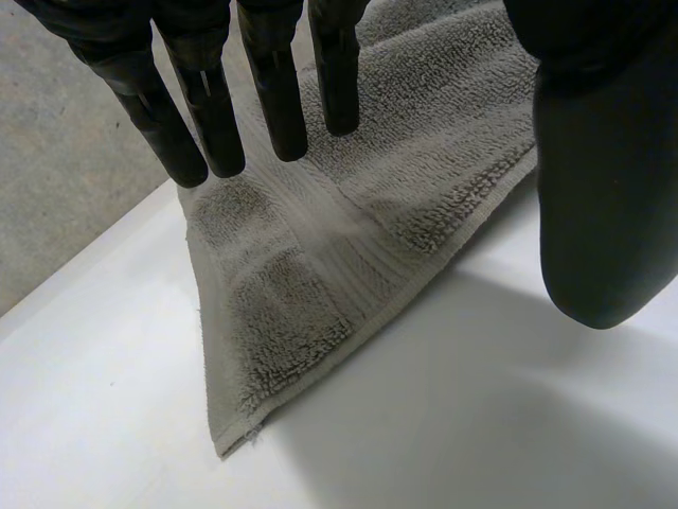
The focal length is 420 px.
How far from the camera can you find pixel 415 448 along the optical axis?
0.117 metres

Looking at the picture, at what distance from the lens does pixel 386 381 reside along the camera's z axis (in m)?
0.137

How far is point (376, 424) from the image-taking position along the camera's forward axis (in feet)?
0.420

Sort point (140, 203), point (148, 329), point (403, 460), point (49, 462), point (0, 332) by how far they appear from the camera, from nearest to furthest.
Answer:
1. point (403, 460)
2. point (49, 462)
3. point (148, 329)
4. point (0, 332)
5. point (140, 203)

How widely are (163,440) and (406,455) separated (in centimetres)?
11.2

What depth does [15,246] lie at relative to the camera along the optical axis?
55.8 centimetres

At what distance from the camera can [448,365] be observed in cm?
13.0

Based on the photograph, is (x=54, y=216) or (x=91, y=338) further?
(x=54, y=216)

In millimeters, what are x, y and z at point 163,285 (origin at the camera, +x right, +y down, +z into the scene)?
(-128, 20, 301)

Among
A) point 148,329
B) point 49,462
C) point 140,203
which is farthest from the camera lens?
point 140,203

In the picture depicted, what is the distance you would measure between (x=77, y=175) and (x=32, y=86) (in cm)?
11.8

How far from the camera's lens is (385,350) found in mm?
146

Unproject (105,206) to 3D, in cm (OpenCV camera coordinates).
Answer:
(-34.1, -7.5, 60.1)

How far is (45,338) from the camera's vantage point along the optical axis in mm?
365

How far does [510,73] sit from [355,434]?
0.169 m

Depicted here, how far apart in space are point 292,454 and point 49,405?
20.7 cm

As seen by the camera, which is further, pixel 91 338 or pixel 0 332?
pixel 0 332

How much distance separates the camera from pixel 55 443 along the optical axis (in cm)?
21.8

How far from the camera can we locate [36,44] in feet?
1.702

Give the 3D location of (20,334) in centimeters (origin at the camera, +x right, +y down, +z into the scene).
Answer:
(-32.8, 7.9, 42.3)

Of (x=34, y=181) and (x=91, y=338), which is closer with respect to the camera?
(x=91, y=338)

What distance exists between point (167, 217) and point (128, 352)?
0.223 m

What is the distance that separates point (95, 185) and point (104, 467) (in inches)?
20.14
